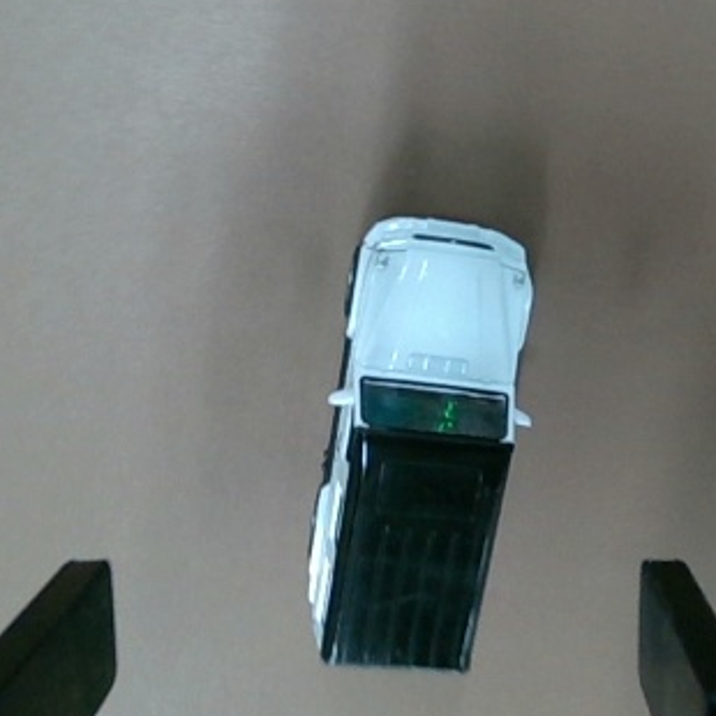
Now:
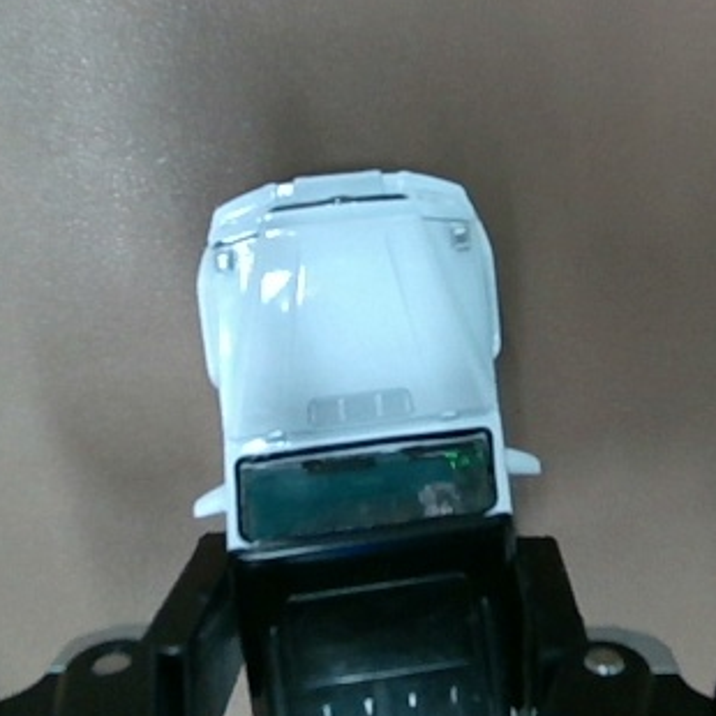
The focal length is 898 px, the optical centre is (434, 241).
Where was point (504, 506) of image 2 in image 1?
[509, 438]
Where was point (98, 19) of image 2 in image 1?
[350, 87]
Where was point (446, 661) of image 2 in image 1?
[458, 516]
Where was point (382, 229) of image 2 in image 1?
[476, 266]
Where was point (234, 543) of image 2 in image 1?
[358, 422]
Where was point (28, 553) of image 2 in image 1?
[199, 386]
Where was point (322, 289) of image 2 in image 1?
[434, 291]
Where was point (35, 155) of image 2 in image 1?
[286, 154]
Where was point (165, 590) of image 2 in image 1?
[271, 434]
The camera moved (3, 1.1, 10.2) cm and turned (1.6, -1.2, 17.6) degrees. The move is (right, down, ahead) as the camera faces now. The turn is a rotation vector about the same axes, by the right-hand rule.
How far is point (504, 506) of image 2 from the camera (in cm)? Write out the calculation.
Same point in image 1: (509, 438)
Lens distortion: small
Without the rotation = (509, 438) rotated by (-1.6, 1.2, -17.6) degrees = (589, 429)
Parallax in x = 589 - 504 = 85 px
Pixels from centre = 589 - 434 = 155 px
Depth = (focal length * move right - pixels from centre * move ahead) / parallax = (898 * 3 - 155 * 10.2) / 85 = (2694 - 1581) / 85 = 1113 / 85 = 13.1 cm
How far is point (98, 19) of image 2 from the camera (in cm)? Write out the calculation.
Same point in image 1: (350, 87)
Lens distortion: small
Without the rotation = (350, 87) rotated by (-1.6, 1.2, -17.6) degrees = (330, 142)
Parallax in x = 330 - 98 = 232 px
Pixels from centre = 330 - 434 = -104 px
Depth = (focal length * move right - pixels from centre * move ahead) / parallax = (898 * 3 - (-104) * 10.2) / 232 = (2694 - (-1060.8)) / 232 = 3754.8 / 232 = 16.2 cm
